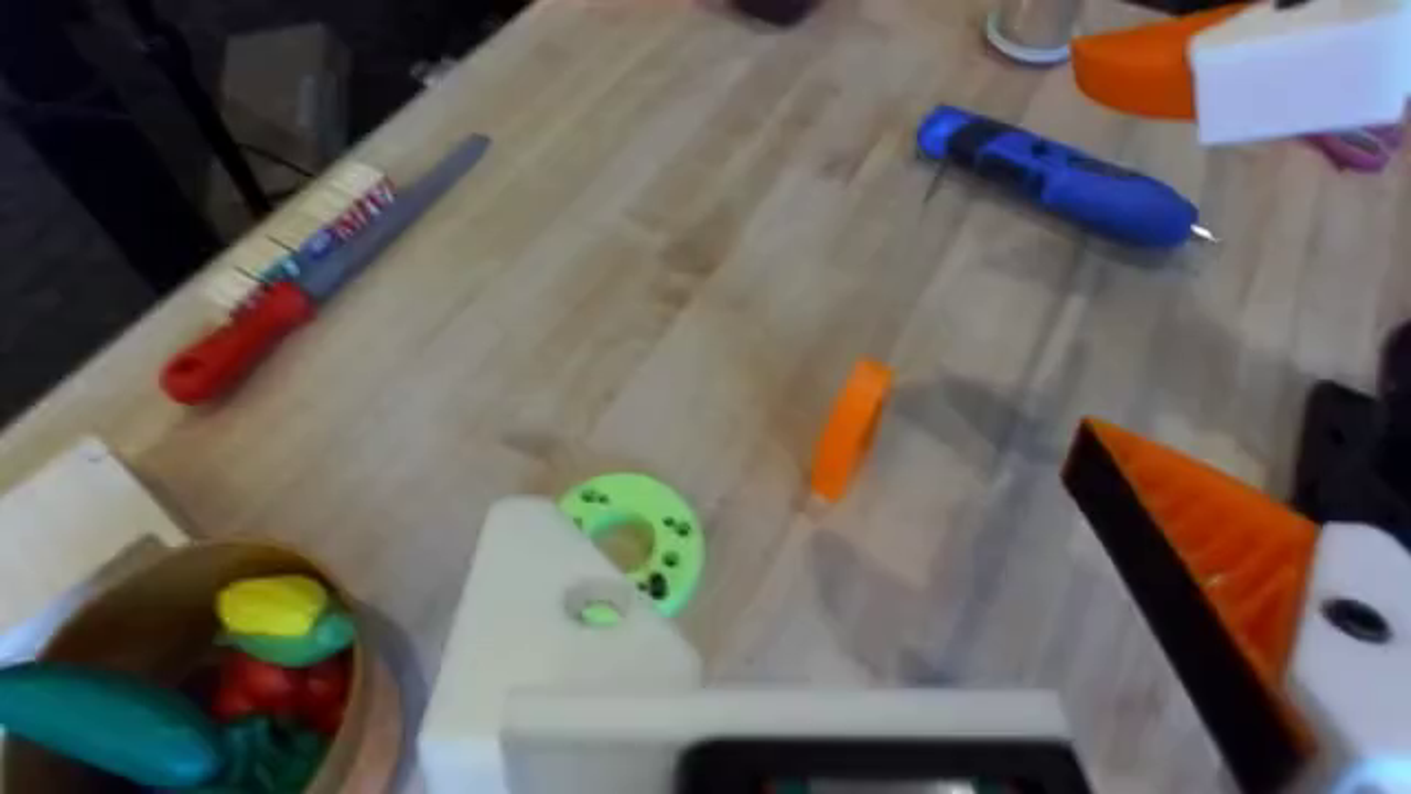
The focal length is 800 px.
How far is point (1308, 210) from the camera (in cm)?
61.3
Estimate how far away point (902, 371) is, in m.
0.53
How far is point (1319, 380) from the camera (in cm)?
51.2
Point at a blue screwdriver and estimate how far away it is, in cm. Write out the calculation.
Pixel: (1129, 208)
Opposite edges: (920, 128), (1216, 241)
Apparent size = sqrt((1216 - 920)^2 + (241 - 128)^2) = 317 px
Physical size ≈ 23.4 cm
Depth = focal length * physical size / apparent size = 800 * 23.4 / 317 = 59.1 cm
